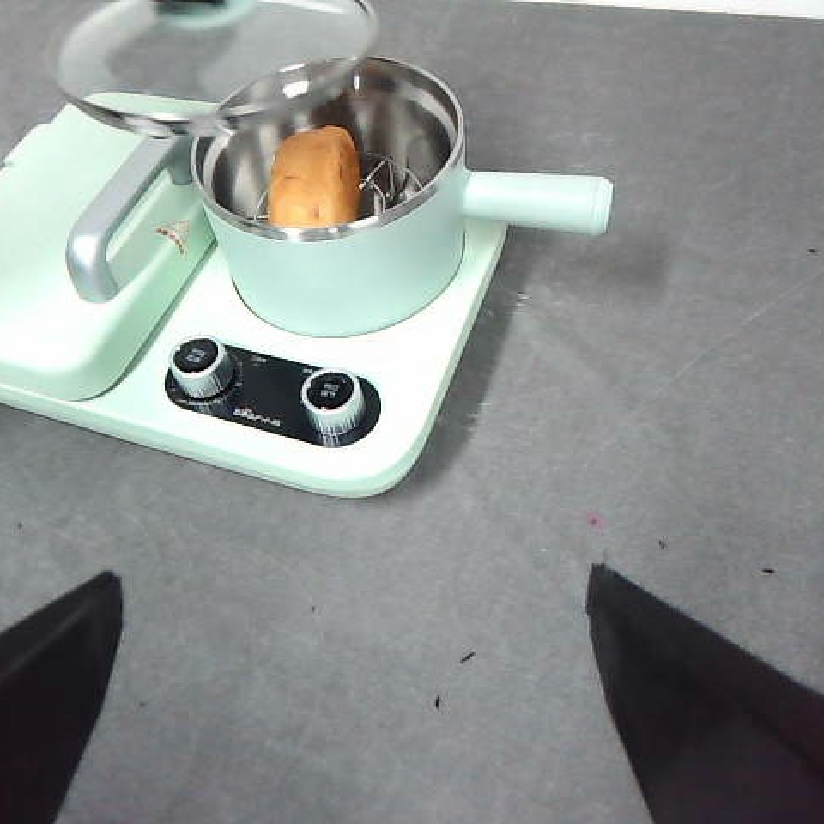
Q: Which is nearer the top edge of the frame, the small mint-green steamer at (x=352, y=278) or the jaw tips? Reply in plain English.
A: The small mint-green steamer at (x=352, y=278) is nearer the top of the frame than the jaw tips.
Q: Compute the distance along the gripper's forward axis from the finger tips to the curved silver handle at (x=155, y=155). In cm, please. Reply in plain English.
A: Along where the gripper points, the separation between its tips and the curved silver handle at (x=155, y=155) is 39.8 cm.
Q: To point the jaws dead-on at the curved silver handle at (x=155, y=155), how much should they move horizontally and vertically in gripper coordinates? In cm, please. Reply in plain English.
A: The sideways and vertical offset from the gripper's axis to the curved silver handle at (x=155, y=155) is 12.2 cm left and 4.5 cm up.
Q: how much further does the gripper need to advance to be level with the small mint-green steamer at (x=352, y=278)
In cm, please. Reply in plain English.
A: Ignoring sideways offset, the small mint-green steamer at (x=352, y=278) is ahead of the fingertips along the gripper's axis by 32.0 cm.
